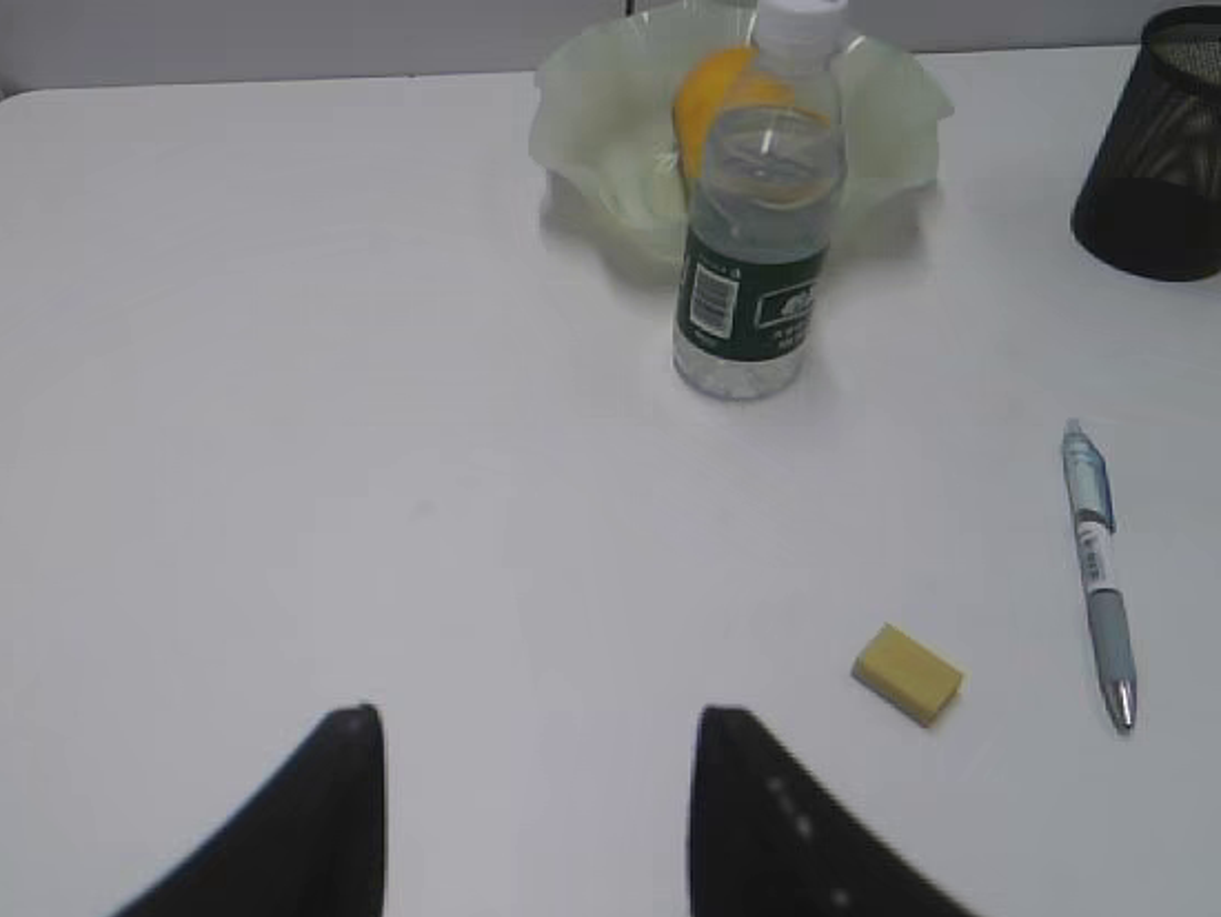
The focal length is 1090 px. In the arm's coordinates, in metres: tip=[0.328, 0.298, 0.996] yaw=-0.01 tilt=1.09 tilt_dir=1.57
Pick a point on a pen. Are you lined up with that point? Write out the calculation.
Pen: pixel (1084, 471)
Going straight down, the gripper lands: below the picture
Gap right in the picture ≈ 0.227 m
Gap up in the picture ≈ 0.252 m
Picture right, in the arm's axes = (cos(yaw), sin(yaw)) = (cos(-0.01), sin(-0.01)) = (1.000, -0.010)
Picture up, in the arm's axes = (-sin(yaw), cos(yaw)) = (0.010, 1.000)
Move = gap right × picture right + gap up × picture up = 0.227 × (1.000, -0.010) + 0.252 × (0.010, 1.000) = (0.230, 0.250) m
Goal = tip + move = (0.328, 0.298) + (0.230, 0.250) = (0.558, 0.548) m
Distance to move = √(0.230² + 0.250²) = 0.340 m
Lined up (within 0.02 m)? 0.340 ≥ 0.02, so no
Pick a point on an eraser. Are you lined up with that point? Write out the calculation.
Eraser: pixel (897, 667)
Going straight down, the gripper lands: below the picture
Gap right in the picture ≈ 0.132 m
Gap up in the picture ≈ 0.159 m
Picture right, in the arm's axes = (cos(yaw), sin(yaw)) = (cos(-0.01), sin(-0.01)) = (1.000, -0.010)
Picture up, in the arm's axes = (-sin(yaw), cos(yaw)) = (0.010, 1.000)
Move = gap right × picture right + gap up × picture up = 0.132 × (1.000, -0.010) + 0.159 × (0.010, 1.000) = (0.134, 0.158) m
Goal = tip + move = (0.328, 0.298) + (0.134, 0.158) = (0.462, 0.456) m
Distance to move = √(0.134² + 0.158²) = 0.207 m
Lined up (within 0.02 m)? 0.207 ≥ 0.02, so no
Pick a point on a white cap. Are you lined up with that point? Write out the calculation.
White cap: pixel (793, 43)
Going straight down, the gripper lands: below the picture
Gap right in the picture ≈ 0.092 m
Gap up in the picture ≈ 0.321 m
Picture right, in the arm's axes = (cos(yaw), sin(yaw)) = (cos(-0.01), sin(-0.01)) = (1.000, -0.010)
Picture up, in the arm's axes = (-sin(yaw), cos(yaw)) = (0.010, 1.000)
Move = gap right × picture right + gap up × picture up = 0.092 × (1.000, -0.010) + 0.321 × (0.010, 1.000) = (0.095, 0.320) m
Goal = tip + move = (0.328, 0.298) + (0.095, 0.320) = (0.423, 0.618) m
Distance to move = √(0.095² + 0.320²) = 0.334 m
Lined up (within 0.02 m)? 0.334 ≥ 0.02, so no
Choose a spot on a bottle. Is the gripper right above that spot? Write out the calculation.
Bottle: pixel (773, 154)
Going straight down, the gripper lands: below the picture
Gap right in the picture ≈ 0.092 m
Gap up in the picture ≈ 0.316 m
Picture right, in the arm's axes = (cos(yaw), sin(yaw)) = (cos(-0.01), sin(-0.01)) = (1.000, -0.010)
Picture up, in the arm's axes = (-sin(yaw), cos(yaw)) = (0.010, 1.000)
Move = gap right × picture right + gap up × picture up = 0.092 × (1.000, -0.010) + 0.316 × (0.010, 1.000) = (0.095, 0.315) m
Goal = tip + move = (0.328, 0.298) + (0.095, 0.315) = (0.423, 0.613) m
Distance to move = √(0.095² + 0.315²) = 0.329 m
Lined up (within 0.02 m)? 0.329 ≥ 0.02, so no
